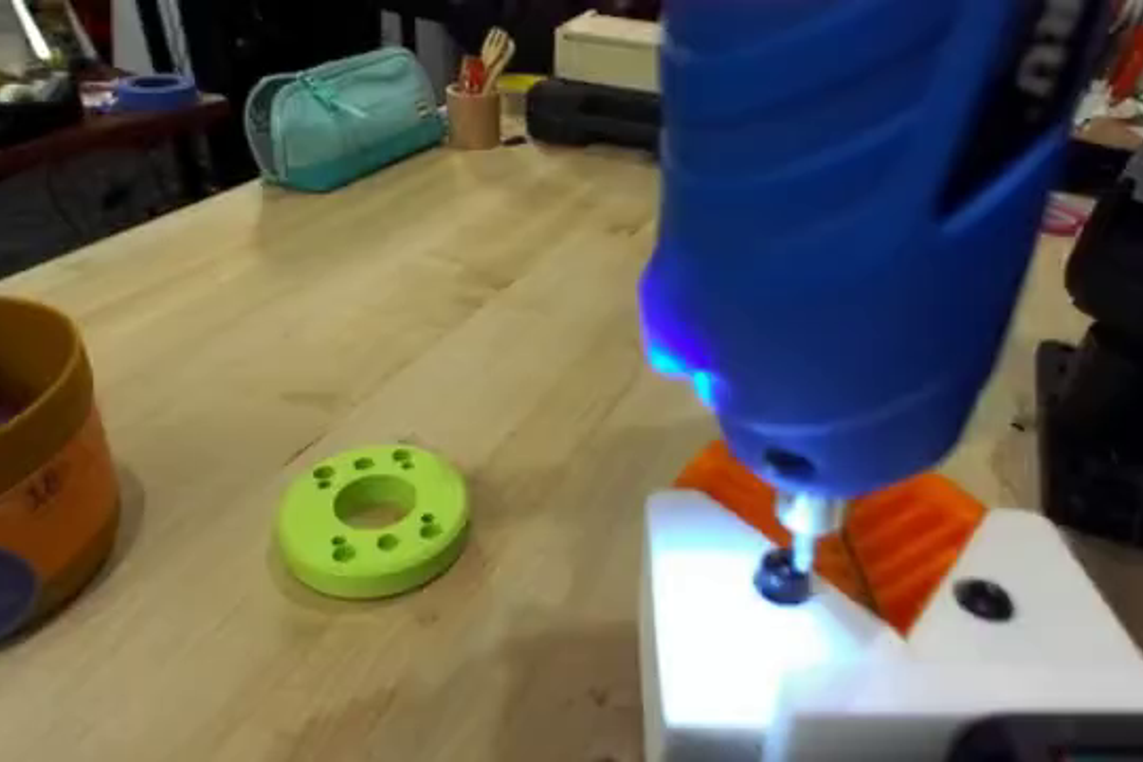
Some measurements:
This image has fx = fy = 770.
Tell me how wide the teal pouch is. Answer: 10.9 cm
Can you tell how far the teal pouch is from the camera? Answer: 71.5 cm
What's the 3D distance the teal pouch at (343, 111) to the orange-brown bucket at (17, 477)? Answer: 52.1 cm
